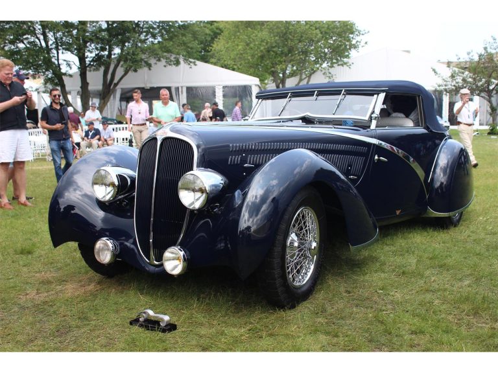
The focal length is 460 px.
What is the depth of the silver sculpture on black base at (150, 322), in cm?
291.8
